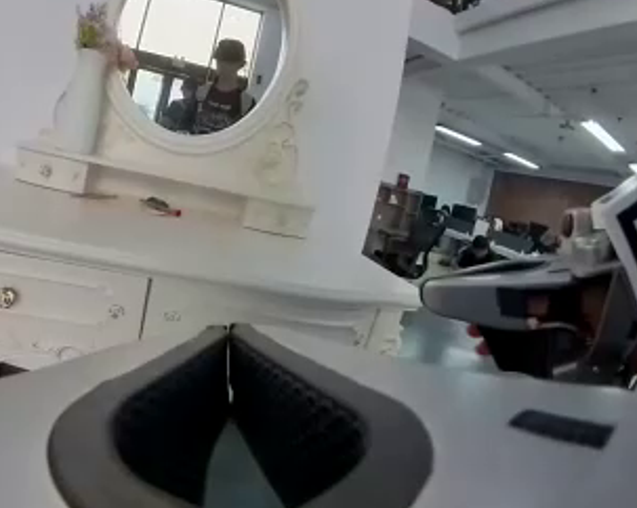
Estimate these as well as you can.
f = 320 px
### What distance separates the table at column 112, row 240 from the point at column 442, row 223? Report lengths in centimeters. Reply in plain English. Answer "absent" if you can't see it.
The distance is about 400.2 centimetres.

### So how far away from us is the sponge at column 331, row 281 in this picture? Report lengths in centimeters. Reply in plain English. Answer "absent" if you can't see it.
absent

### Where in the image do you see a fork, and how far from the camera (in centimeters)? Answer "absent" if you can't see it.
absent

